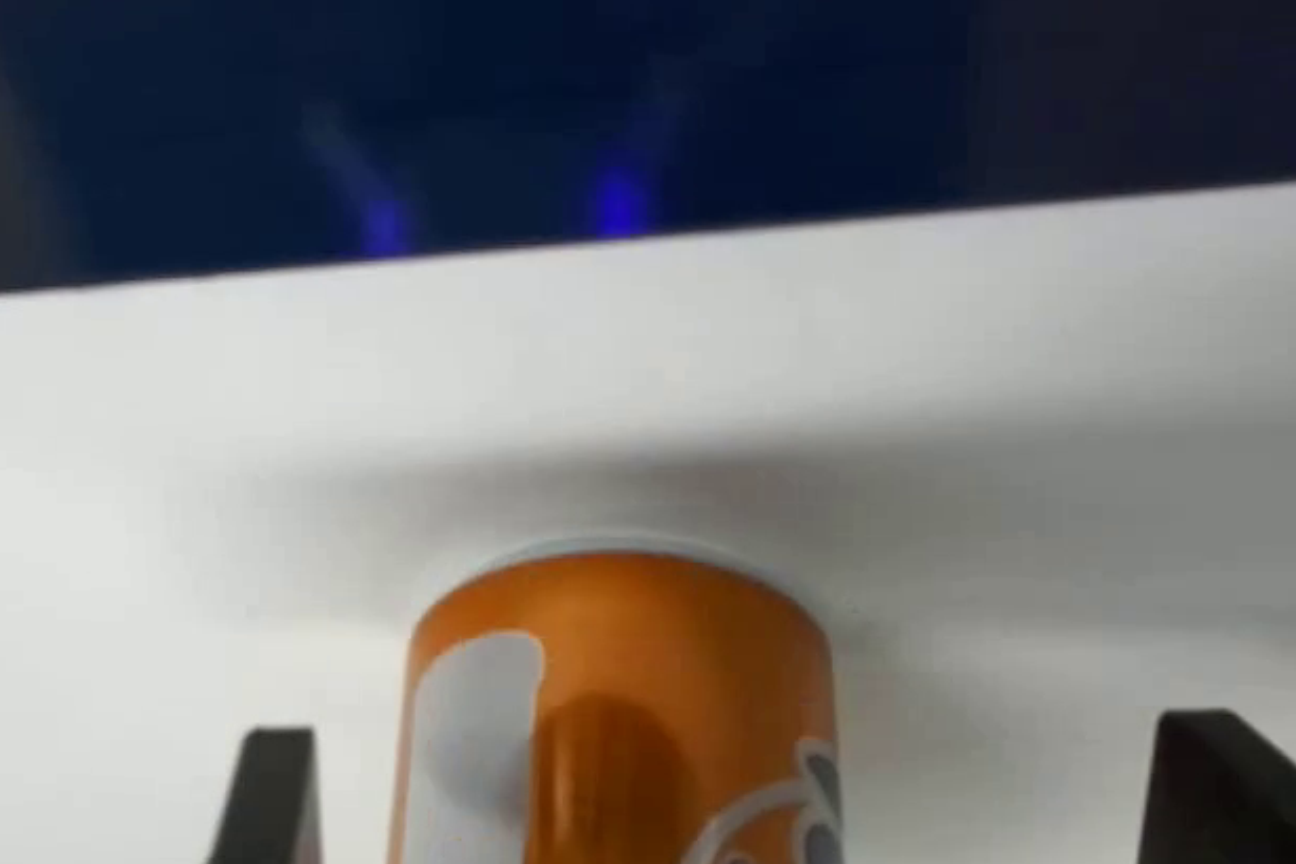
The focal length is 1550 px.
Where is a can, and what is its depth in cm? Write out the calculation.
Pixel: (610, 791)
Edges: (389, 857), (842, 832)
Apparent span = sqrt((842 - 389)^2 + (857 - 832)^2) = 454 px
True span ≈ 5.4 cm
Depth = focal length * true span / apparent span = 1550 * 5.4 / 454 = 18.4 cm
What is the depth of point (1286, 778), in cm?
14.1
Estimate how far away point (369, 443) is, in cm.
18.0
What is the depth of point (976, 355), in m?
0.161
